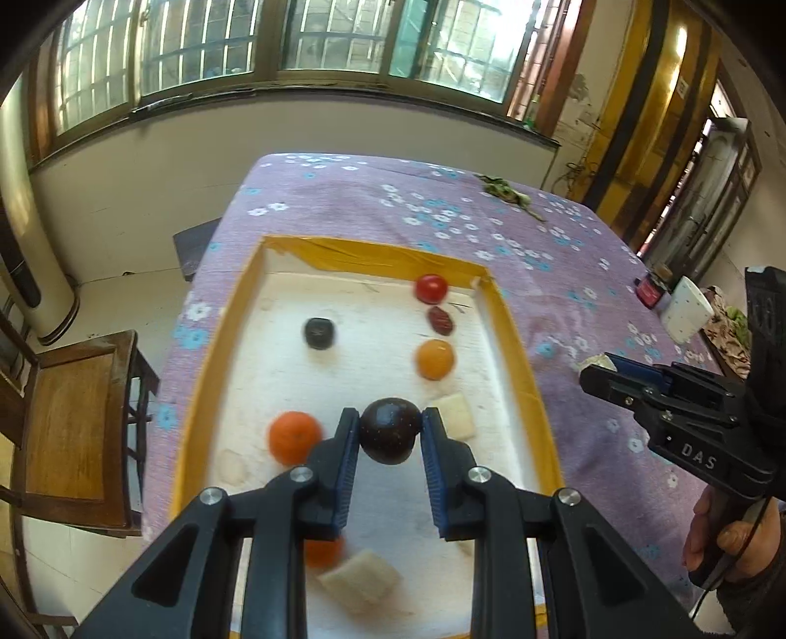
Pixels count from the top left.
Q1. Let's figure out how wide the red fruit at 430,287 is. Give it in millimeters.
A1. 32 mm

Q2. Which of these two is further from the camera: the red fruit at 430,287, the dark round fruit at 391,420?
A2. the red fruit

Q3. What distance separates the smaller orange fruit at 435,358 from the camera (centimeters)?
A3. 22.6 cm

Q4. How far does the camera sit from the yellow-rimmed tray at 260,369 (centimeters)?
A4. 21.3 cm

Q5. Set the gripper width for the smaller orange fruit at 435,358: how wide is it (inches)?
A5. 1.2 in

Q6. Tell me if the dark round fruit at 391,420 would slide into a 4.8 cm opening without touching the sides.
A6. yes

